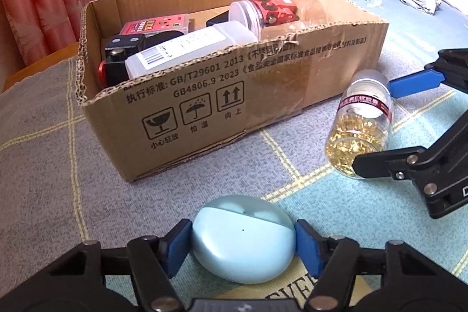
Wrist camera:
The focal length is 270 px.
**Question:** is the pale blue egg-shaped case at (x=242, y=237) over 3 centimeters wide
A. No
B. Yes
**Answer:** B

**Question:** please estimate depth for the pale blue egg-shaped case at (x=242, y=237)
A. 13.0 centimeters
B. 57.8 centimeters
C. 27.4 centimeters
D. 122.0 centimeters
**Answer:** A

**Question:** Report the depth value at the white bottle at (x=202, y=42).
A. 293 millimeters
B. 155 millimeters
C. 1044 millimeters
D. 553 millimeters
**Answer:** B

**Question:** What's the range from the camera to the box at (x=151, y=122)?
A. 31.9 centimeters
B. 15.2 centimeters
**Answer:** B

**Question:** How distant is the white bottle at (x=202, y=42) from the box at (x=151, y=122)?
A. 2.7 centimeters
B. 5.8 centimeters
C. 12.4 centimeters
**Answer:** B

